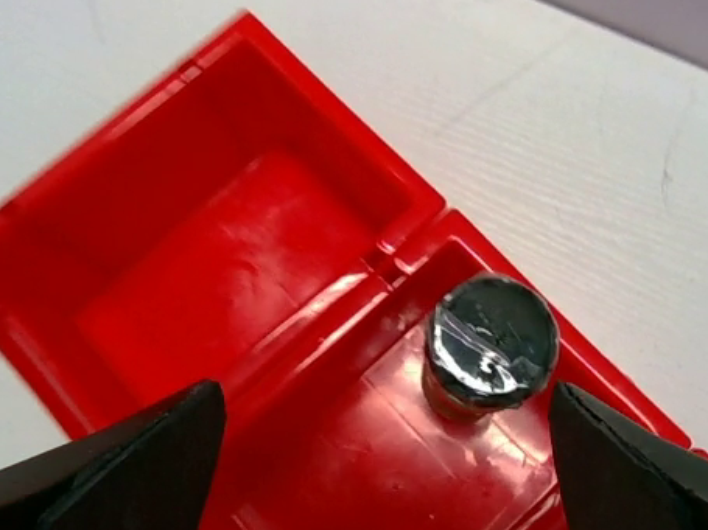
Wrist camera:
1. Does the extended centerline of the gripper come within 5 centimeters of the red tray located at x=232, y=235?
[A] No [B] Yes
A
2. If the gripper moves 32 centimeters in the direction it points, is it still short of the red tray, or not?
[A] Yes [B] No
B
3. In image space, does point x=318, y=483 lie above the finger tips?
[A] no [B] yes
A
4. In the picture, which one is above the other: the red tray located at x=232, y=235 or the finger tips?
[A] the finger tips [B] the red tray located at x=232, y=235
B
